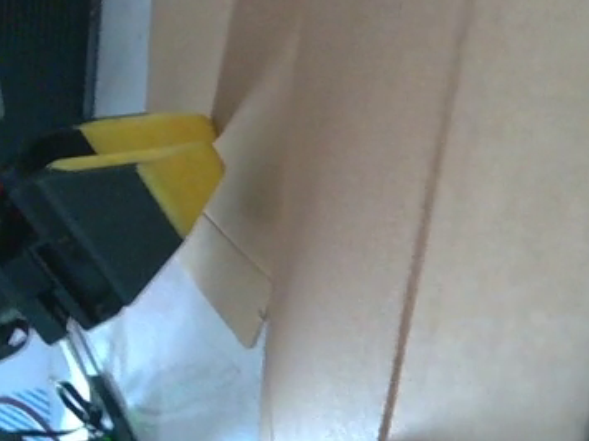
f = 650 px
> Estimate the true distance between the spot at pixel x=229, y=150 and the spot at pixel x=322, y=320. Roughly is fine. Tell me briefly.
Just about 12 centimeters.
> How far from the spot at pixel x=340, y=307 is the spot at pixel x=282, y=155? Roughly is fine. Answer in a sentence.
It's about 8 centimeters.
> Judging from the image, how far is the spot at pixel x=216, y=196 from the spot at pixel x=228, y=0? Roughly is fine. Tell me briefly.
Around 10 centimeters, point to point.
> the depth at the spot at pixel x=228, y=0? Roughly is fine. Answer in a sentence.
I'd say 33 centimeters.
